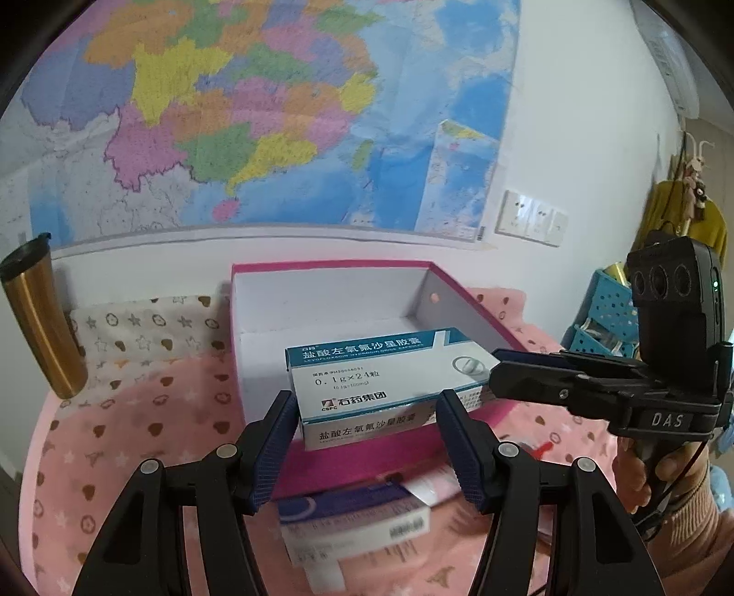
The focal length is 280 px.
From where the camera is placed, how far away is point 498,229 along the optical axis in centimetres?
47.3

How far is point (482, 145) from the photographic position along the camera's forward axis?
36.5cm

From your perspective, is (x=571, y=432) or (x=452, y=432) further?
(x=571, y=432)

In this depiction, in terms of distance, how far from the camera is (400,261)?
0.400 m

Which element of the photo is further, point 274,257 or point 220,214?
point 274,257

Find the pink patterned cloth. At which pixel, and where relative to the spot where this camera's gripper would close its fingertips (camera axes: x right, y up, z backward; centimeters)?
[138,436], offset (-24.2, -8.5, -7.5)

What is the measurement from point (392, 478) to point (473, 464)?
20.3 cm

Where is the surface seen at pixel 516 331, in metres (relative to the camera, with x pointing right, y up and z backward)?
(0.312, -0.018, -0.537)

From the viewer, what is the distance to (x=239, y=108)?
0.234 metres

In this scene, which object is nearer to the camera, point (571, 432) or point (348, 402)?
point (348, 402)

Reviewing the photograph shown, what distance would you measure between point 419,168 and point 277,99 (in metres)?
0.218

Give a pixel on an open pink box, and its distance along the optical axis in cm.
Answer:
(349, 463), 19.4 cm

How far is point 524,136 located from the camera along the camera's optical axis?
1.224 ft

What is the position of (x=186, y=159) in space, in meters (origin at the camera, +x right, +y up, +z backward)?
(-0.218, 0.196, -0.244)

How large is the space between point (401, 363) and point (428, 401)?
2.7cm

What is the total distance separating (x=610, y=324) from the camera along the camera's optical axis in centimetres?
68.3

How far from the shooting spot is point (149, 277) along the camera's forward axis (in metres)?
0.302

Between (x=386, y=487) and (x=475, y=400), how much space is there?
0.136 m

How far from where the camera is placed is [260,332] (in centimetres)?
37.6

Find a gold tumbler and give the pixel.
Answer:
(41,321)
